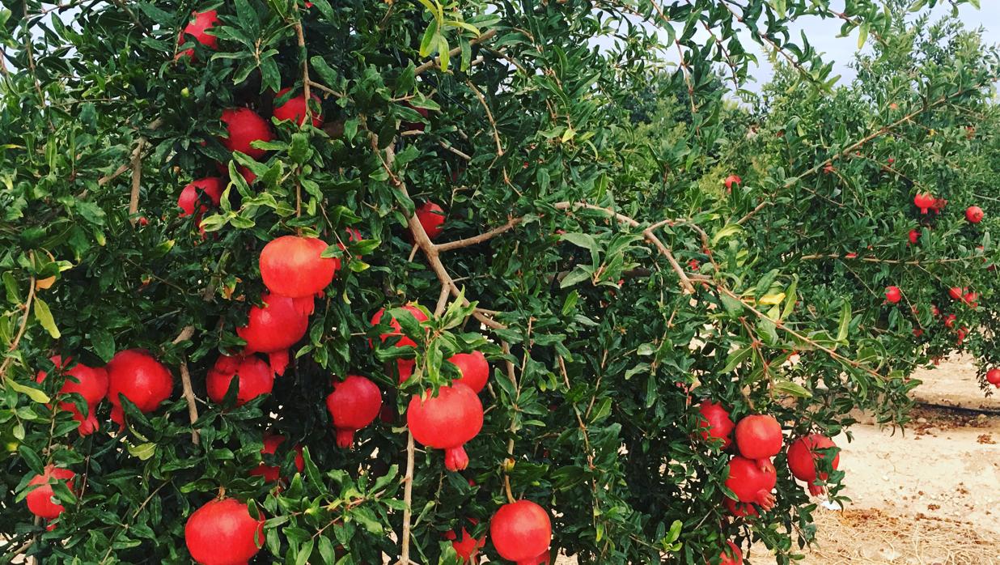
How about the red pomegranate located at (447, 422), does it exceed 0.05 m across? -> Yes.
At what distance from the camera does the red pomegranate located at (447, 422) appear? Reply in plain English. -> The camera is separated from the red pomegranate located at (447, 422) by 1.33 m.
